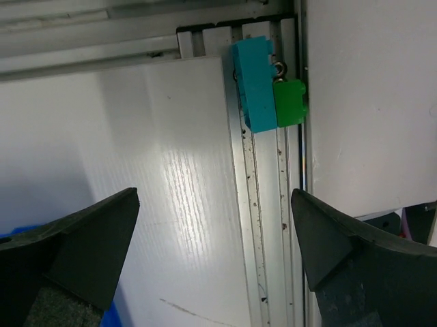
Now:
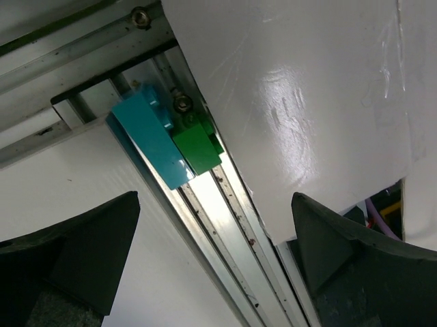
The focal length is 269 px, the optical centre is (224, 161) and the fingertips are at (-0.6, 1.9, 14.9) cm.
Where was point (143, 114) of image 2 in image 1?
[259, 55]
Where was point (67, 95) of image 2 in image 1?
[192, 29]
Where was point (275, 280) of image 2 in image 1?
[290, 274]
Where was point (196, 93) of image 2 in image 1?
[292, 64]
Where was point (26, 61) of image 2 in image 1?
out of view
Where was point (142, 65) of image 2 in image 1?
[260, 25]
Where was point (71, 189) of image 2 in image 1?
[168, 107]
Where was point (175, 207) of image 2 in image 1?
[235, 163]
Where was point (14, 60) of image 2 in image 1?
out of view
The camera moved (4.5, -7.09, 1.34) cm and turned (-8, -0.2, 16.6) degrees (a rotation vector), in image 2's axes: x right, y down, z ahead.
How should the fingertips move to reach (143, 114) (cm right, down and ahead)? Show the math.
Same point in image 1: (259, 55)
Lens distortion: small
Without the rotation = (259, 55) rotated by (8, 0.2, -16.6) degrees = (223, 3)
Disparity in y = 3 - 114 = -111 px
Pixels from centre = 3 - 161 = -158 px
Depth = (focal length * move down - pixels from centre * move ahead) / disparity = (269 * (-7.09) - (-158) * 1.34) / (-111) = (-1907.21 - (-211.72)) / (-111) = -1695.49 / (-111) = 15.3 cm
Right of the camera = (x - centre x) * depth / focal length = (143 - 224) * 15.3 / 269 = -4.6 cm
Down from the camera = (y - centre y) * depth / focal length = (114 - 161) * 15.3 / 269 = -2.7 cm
Offset = (right, down, depth) - fingertips = (-4.6, -2.7, 15.3) - (-0.6, 1.9, 14.9) = (-4.0, -4.6, 0.4) cm
Would the fingertips close on that exact spot? no
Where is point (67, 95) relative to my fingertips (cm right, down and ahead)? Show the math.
Same point in image 1: (192, 29)
Lens distortion: small
Without the rotation = (192, 29) rotated by (8, 0.2, -16.6) degrees = (145, -4)
Disparity in y = -4 - 95 = -99 px
Pixels from centre = -4 - 161 = -165 px
Depth = (focal length * move down - pixels from centre * move ahead) / disparity = (269 * (-7.09) - (-165) * 1.34) / (-99) = (-1907.21 - (-221.1)) / (-99) = -1686.11 / (-99) = 17.0 cm
Right of the camera: about -10.0 cm
Down from the camera: about -4.3 cm
Offset = (right, down, depth) - fingertips = (-10.0, -4.3, 17.0) - (-0.6, 1.9, 14.9) = (-9.4, -6.2, 2.1) cm
Would the fingertips close on that exact spot? no
